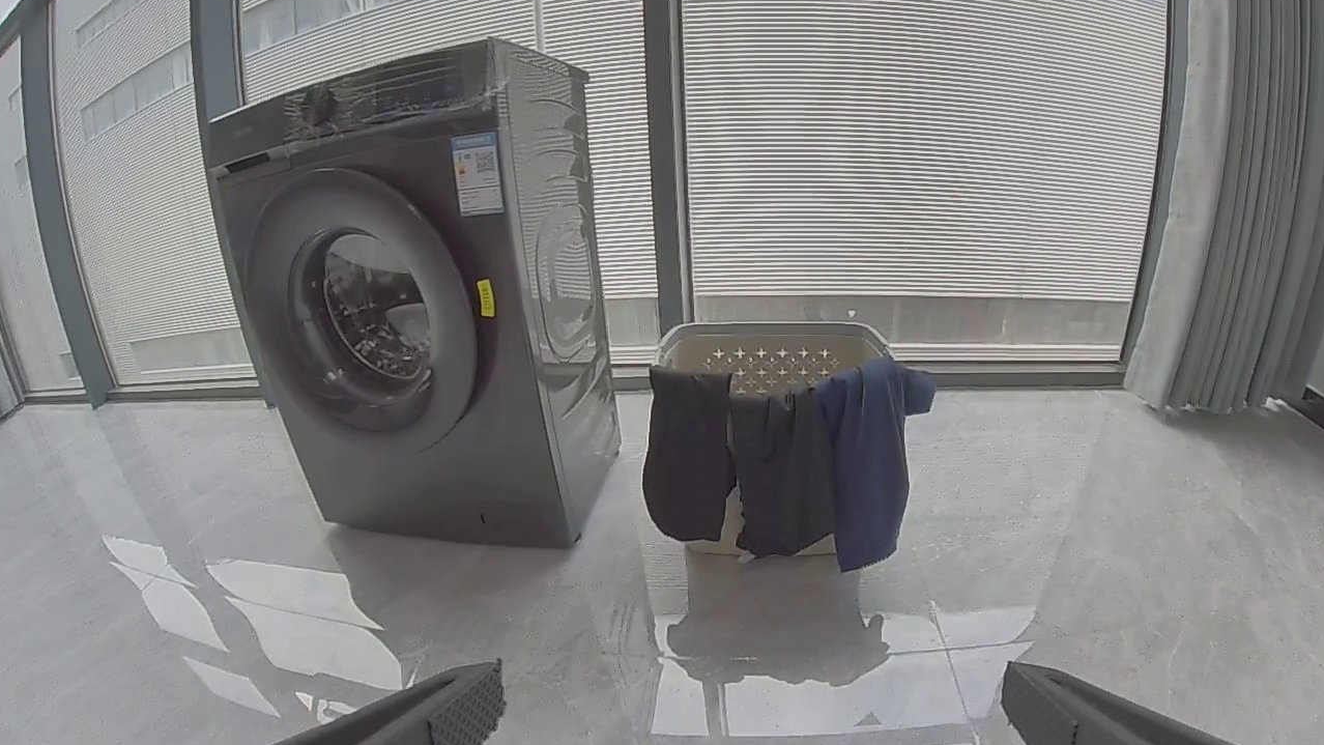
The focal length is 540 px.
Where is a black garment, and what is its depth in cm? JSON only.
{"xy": [686, 479], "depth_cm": 78.6}
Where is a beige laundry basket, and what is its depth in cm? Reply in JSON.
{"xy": [769, 357], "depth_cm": 101.8}
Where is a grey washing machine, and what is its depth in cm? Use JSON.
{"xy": [402, 208], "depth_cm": 67.4}
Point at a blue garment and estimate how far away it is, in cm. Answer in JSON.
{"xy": [865, 407], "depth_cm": 74.7}
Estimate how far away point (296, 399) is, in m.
0.81
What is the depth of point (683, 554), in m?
0.94
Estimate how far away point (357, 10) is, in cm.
114.2
